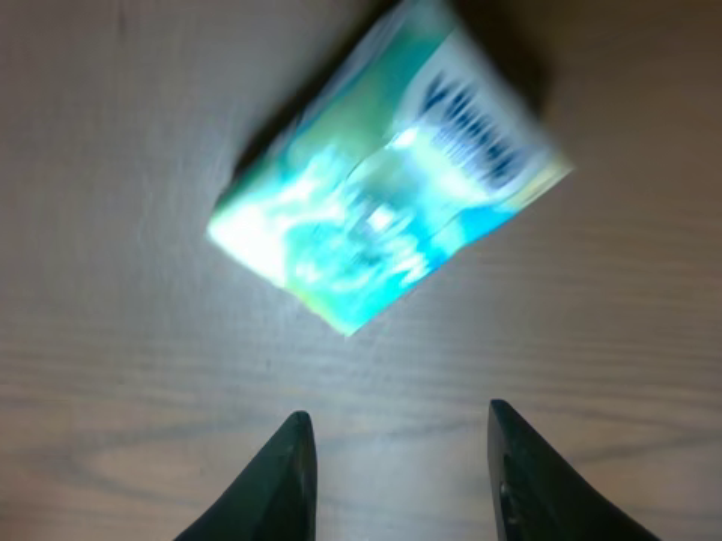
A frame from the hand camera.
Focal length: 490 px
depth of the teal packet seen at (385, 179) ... 10.9 cm
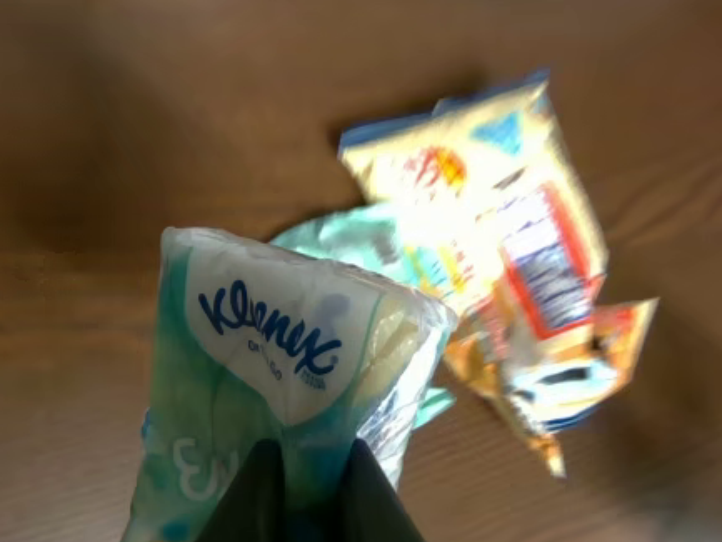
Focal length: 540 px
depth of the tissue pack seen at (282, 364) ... 9.2 cm
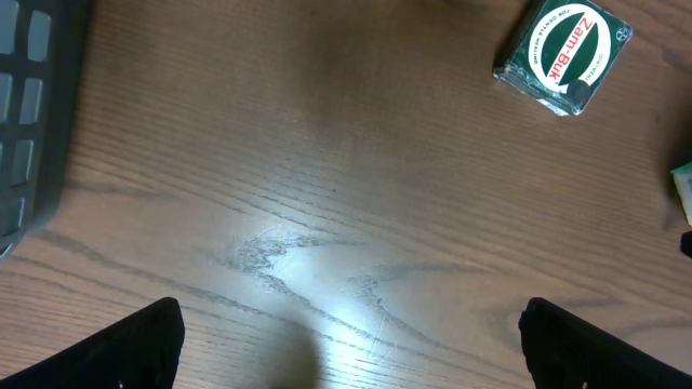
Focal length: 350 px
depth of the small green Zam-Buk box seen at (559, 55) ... 22.5 cm
